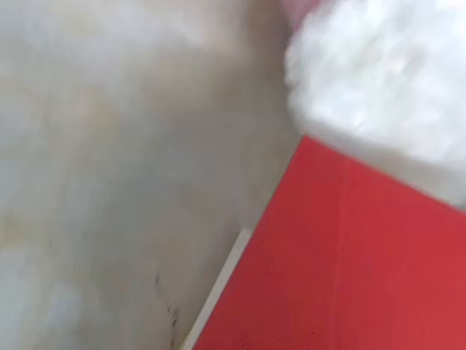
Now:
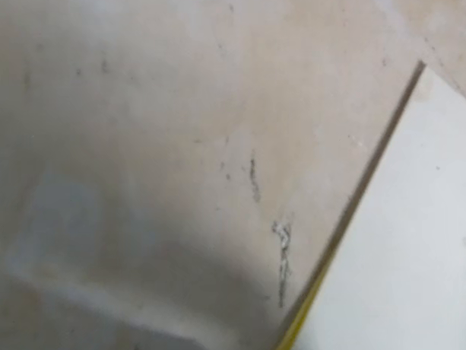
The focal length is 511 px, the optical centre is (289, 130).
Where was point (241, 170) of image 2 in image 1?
[155, 282]
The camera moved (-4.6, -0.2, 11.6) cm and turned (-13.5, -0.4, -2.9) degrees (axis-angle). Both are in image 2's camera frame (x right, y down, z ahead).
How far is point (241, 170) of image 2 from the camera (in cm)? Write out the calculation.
Same point in image 1: (155, 282)
Lens distortion: small, but non-square pixels can throw off triangulation
Depth by eye ≈ 10.4 cm
